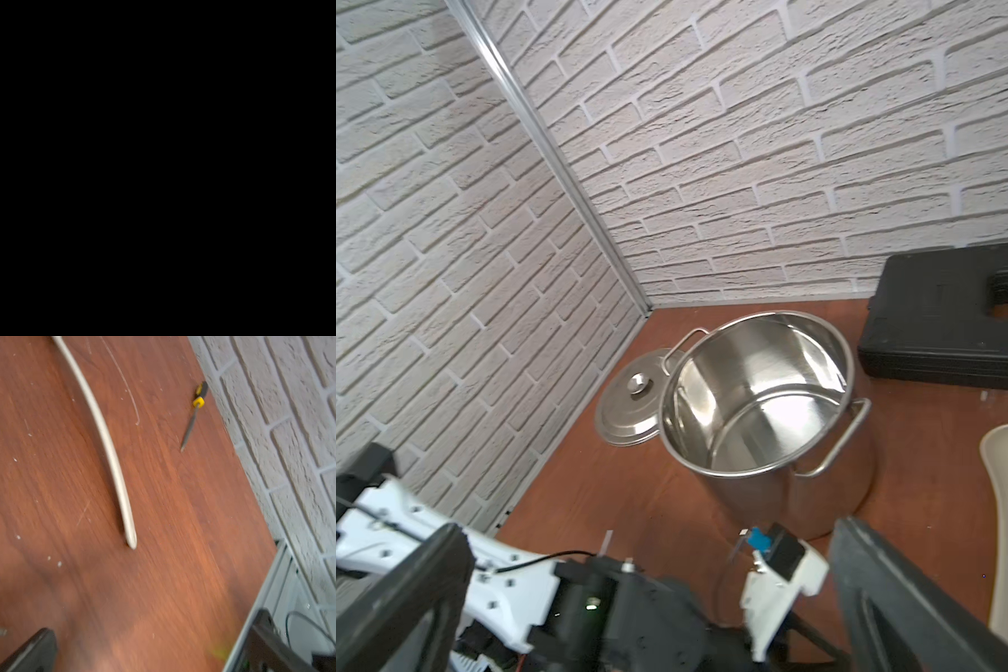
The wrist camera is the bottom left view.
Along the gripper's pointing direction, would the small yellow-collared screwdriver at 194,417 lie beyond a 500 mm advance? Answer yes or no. No.
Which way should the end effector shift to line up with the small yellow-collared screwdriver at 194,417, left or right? Should be right.
